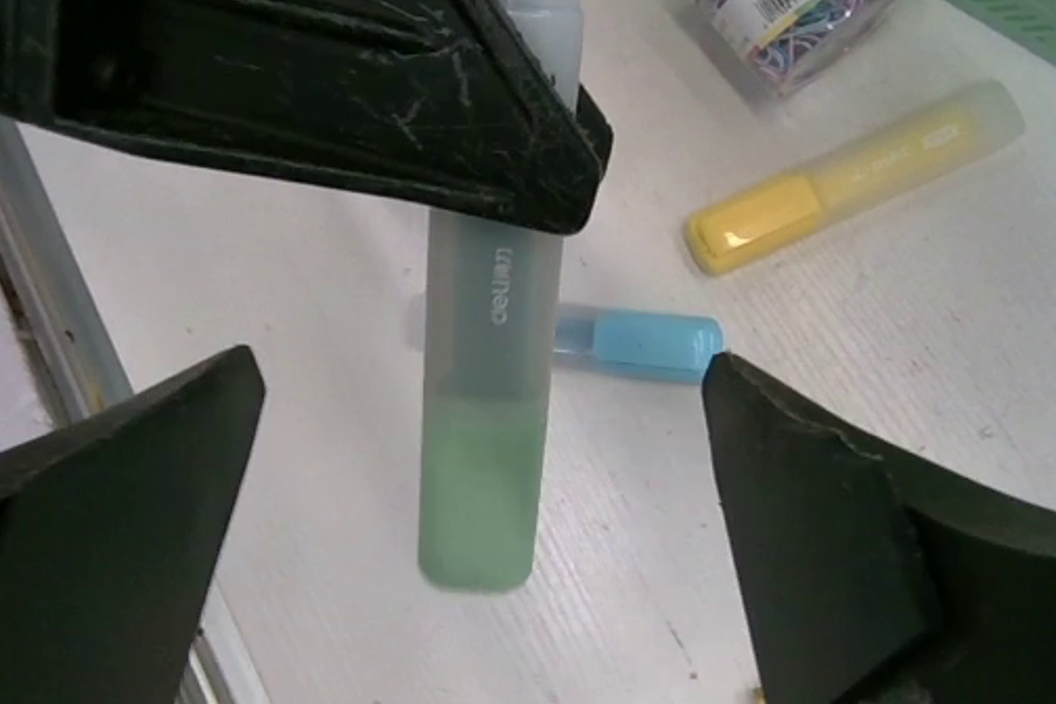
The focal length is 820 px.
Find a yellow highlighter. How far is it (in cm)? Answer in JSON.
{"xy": [973, 122], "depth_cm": 27.7}
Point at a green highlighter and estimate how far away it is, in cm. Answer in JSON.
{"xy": [495, 273], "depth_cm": 13.8}
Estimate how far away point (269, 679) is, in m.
0.326
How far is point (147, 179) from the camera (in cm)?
36.9
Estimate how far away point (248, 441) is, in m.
0.146
